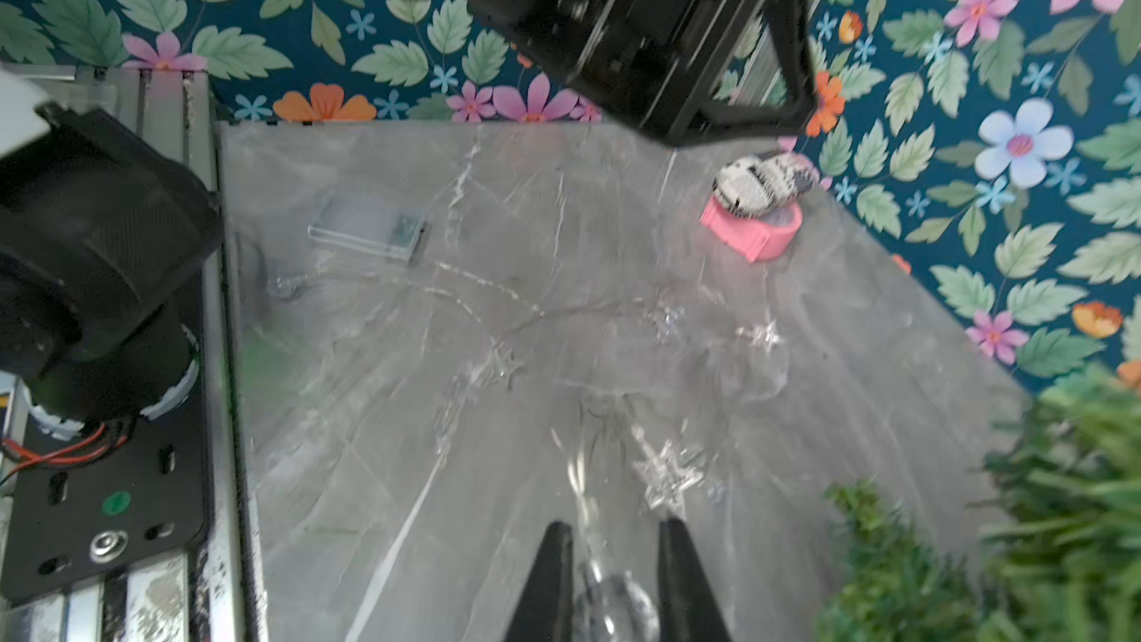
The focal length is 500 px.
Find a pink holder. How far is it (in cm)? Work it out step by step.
Position in the image: (760, 238)
Endpoints: (710, 229), (795, 233)
Apparent size = sqrt((795 - 710)**2 + (233 - 229)**2) = 85 px
True size ~ 9.1 cm
Depth = focal length * true size / apparent size = 500 * 9.1 / 85 = 53.5 cm
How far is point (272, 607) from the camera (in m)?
0.25
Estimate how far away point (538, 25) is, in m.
0.14
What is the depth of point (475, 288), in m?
0.42
